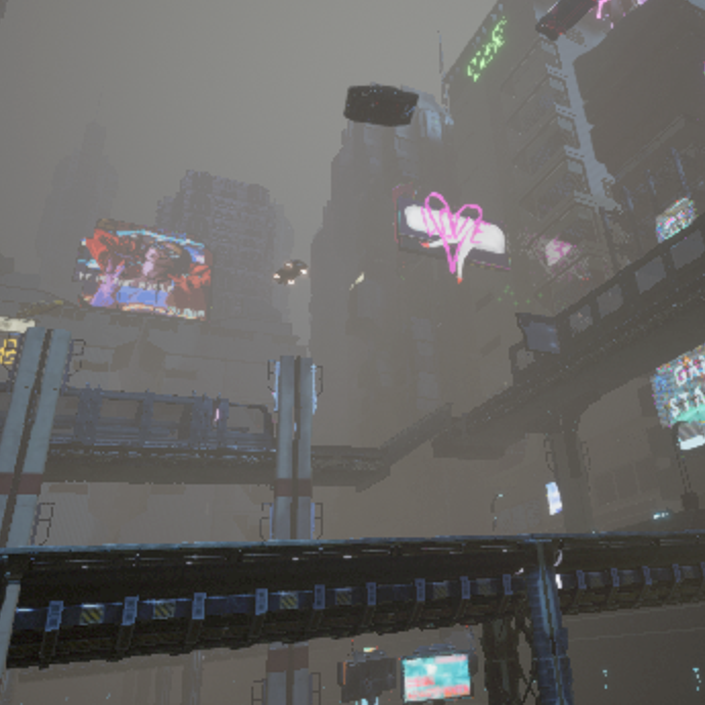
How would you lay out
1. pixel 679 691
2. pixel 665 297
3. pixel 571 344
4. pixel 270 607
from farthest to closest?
pixel 571 344, pixel 665 297, pixel 679 691, pixel 270 607

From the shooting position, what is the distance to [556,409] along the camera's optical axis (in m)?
44.8

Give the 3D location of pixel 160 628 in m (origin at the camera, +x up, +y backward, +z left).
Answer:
(-5.72, -15.51, 3.84)

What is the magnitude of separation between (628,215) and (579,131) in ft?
82.1

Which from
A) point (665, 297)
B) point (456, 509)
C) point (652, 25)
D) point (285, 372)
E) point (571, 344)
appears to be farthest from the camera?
point (456, 509)

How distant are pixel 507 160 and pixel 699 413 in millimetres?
44543

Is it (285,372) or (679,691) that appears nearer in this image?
(679,691)

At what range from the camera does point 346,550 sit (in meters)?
18.5

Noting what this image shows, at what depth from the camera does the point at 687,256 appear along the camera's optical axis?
134ft

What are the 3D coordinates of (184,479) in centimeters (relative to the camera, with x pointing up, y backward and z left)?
(-762, -4457, 991)

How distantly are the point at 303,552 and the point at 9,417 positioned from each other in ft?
88.1

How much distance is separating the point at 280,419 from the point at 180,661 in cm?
2963

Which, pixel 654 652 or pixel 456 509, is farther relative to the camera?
pixel 456 509

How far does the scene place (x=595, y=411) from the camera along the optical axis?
5655cm

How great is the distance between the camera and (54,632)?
14.6 metres

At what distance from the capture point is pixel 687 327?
32506mm

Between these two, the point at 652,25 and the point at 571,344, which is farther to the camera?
the point at 652,25

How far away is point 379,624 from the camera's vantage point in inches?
689

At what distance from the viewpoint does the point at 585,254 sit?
60.2 meters

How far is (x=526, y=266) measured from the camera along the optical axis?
6921 centimetres

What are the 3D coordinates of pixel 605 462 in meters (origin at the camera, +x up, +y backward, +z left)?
(-9.44, -54.65, -22.09)

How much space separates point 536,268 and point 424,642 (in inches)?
1472

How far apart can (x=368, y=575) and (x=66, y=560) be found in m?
6.64
